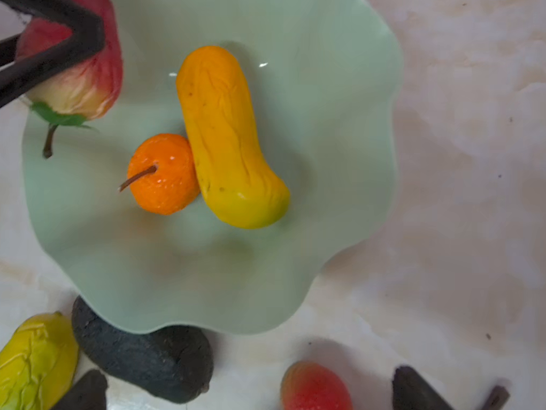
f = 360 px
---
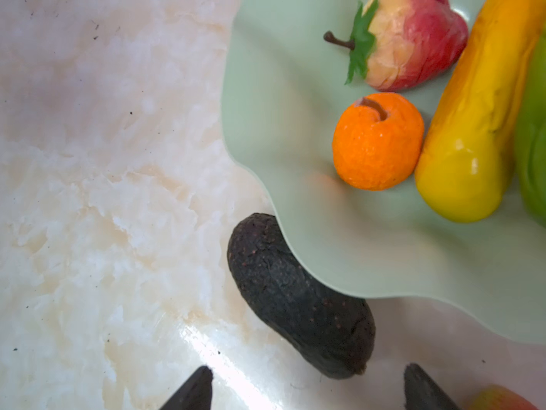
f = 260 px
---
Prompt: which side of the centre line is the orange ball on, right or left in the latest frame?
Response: right

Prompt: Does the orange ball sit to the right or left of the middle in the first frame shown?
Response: left

